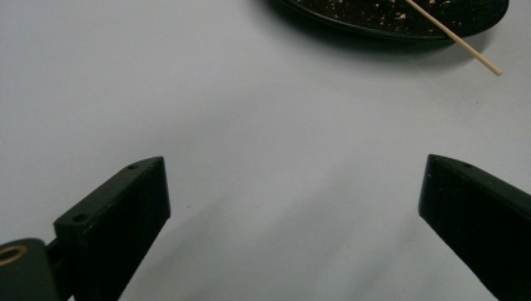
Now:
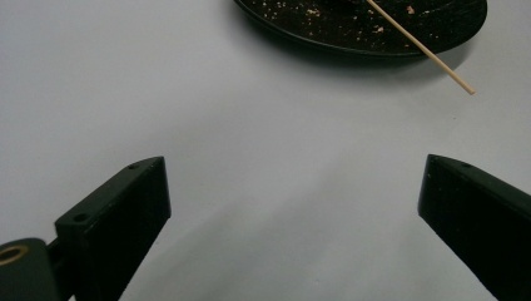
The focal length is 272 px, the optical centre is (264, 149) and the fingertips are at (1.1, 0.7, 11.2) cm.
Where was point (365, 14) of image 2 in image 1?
[386, 2]
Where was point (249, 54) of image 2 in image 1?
[273, 36]
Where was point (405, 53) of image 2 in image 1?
[430, 36]
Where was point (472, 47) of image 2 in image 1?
[492, 37]
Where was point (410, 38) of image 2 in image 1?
[435, 23]
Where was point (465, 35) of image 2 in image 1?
[488, 23]
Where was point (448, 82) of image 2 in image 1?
[473, 66]
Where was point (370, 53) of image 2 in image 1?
[396, 35]
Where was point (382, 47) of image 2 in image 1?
[406, 31]
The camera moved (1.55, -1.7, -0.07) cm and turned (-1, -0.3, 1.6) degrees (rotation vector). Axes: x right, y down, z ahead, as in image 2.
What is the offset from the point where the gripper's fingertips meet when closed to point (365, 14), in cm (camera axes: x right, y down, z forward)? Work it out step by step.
Match in image 1: (386, 2)
Lens distortion: small
With the camera's turn undone = (386, 2) rotated by (1, 0.3, -1.6) degrees = (385, -8)
Shift in y = -8 − 14 = -22 px
Pixels from centre = -8 − 149 = -157 px
Depth = (focal length × move down − pixels from centre × move ahead) / shift = (272 × (-1.7) − (-157) × (-0.07)) / (-22) = (-462.4 − 10.99) / (-22) = -473.39 / (-22) = 21.5 cm
Right of the camera = (x − centre x) × depth / focal length = (365 − 264) × 21.5 / 272 = 8.0 cm
Down from the camera = (y − centre y) × depth / focal length = (14 − 149) × 21.5 / 272 = -10.7 cm
Offset = (right, down, depth) − fingertips = (8.0, -10.7, 21.5) − (1.1, 0.7, 11.2) = (6.9, -11.4, 10.3) cm
Would closing now pinch that exact spot? no
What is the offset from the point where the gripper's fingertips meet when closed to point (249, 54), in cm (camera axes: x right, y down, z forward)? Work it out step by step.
Match in image 1: (273, 36)
Lens distortion: small
With the camera's turn undone = (273, 36) rotated by (1, 0.3, -1.6) degrees = (271, 30)
Shift in y = 30 − 54 = -24 px
Pixels from centre = 30 − 149 = -119 px
Depth = (focal length × move down − pixels from centre × move ahead) / shift = (272 × (-1.7) − (-119) × (-0.07)) / (-24) = (-462.4 − 8.33) / (-24) = -470.73 / (-24) = 19.6 cm
Right of the camera = (x − centre x) × depth / focal length = (249 − 264) × 19.6 / 272 = -1.1 cm
Down from the camera = (y − centre y) × depth / focal length = (54 − 149) × 19.6 / 272 = -6.8 cm
Offset = (right, down, depth) − fingertips = (-1.1, -6.8, 19.6) − (1.1, 0.7, 11.2) = (-2.2, -7.5, 8.4) cm
Would closing now pinch that exact spot? no
